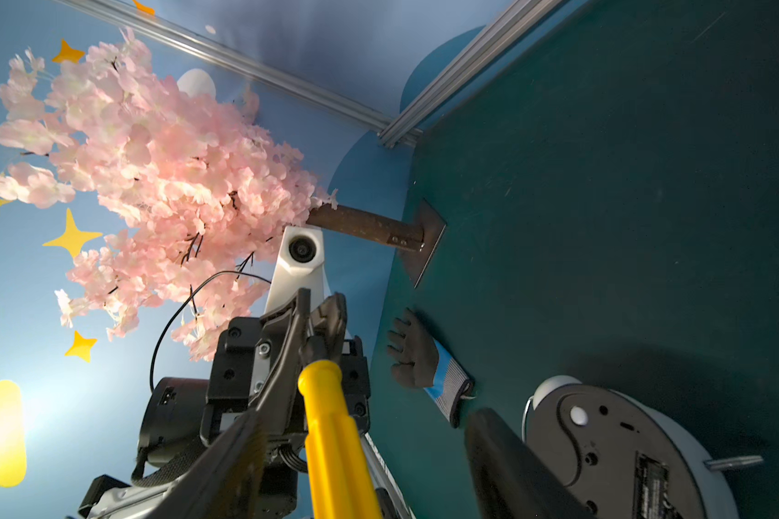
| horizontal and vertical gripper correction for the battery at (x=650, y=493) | Right by 7.1 in and down by 4.8 in. |
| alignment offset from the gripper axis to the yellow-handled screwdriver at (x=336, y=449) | Left by 0.3 in and down by 0.0 in. |
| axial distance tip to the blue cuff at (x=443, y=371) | 11.4 in. |
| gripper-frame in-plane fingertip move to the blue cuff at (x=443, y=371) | Right by 5.1 in and down by 10.6 in. |
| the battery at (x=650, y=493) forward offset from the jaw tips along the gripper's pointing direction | 2.0 in. |
